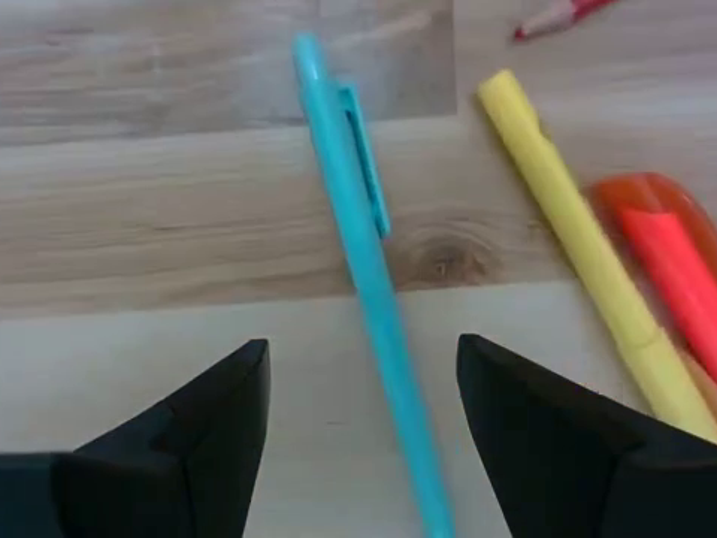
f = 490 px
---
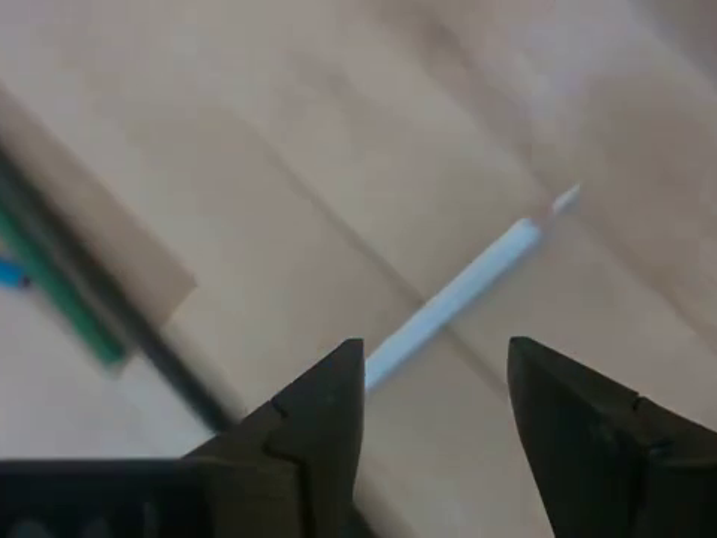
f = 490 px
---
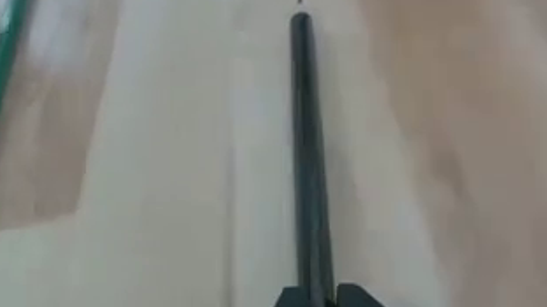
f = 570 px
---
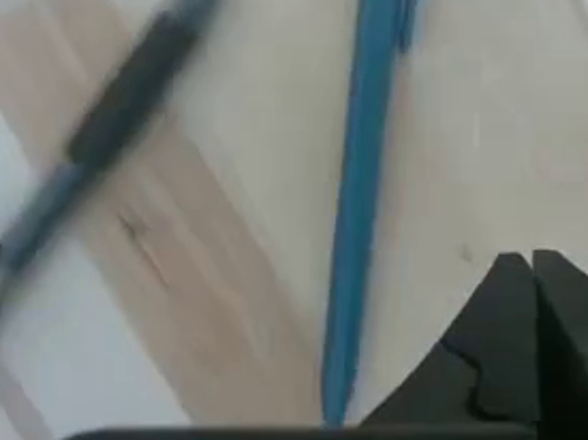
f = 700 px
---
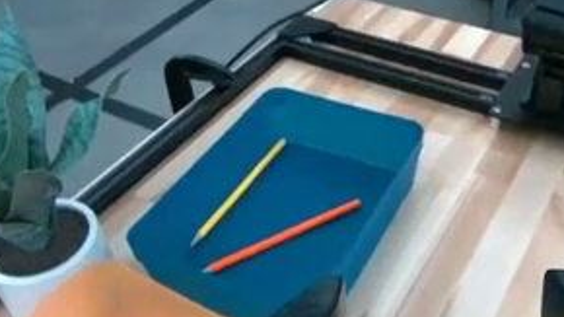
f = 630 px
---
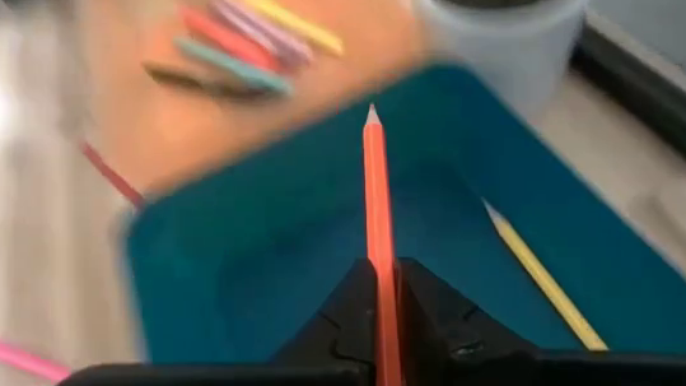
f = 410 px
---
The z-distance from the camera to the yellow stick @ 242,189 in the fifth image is 67 cm.
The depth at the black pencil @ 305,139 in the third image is 15 cm.
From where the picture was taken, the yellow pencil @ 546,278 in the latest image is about 21 cm away.
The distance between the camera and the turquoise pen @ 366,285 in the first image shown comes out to 12 cm.
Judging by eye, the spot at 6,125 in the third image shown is 19 cm from the camera.
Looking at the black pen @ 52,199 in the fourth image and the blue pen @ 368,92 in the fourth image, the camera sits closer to the blue pen.
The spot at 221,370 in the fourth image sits 19 cm from the camera.
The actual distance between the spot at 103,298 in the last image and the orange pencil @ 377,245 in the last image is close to 22 cm.
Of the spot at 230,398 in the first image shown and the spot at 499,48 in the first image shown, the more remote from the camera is the spot at 499,48 in the first image shown.
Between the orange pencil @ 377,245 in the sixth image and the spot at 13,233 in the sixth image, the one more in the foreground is the orange pencil @ 377,245 in the sixth image.
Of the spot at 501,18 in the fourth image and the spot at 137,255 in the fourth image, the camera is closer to the spot at 501,18 in the fourth image.
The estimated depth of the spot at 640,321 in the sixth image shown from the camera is 17 cm.
